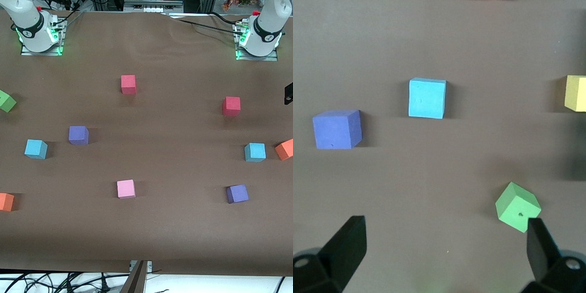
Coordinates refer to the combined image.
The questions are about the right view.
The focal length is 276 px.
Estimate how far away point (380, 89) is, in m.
0.523
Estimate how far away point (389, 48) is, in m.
0.506
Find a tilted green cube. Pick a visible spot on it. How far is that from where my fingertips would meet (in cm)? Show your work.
Where the fingertips would meet: pixel (449, 223), depth ≈ 16.4 cm
Tilted green cube: pixel (516, 204), depth ≈ 51.9 cm
Ahead = object depth - fingertip depth = 51.9 - 16.4 = 35.5 cm
Right of the fingertips ≈ 10.5 cm
Down from the fingertips ≈ 9.2 cm
Straight-line distance = √(ahead² + right² + down²) = √(35.5² + 10.5² + 9.2²) = 38.1 cm
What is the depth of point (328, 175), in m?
0.564
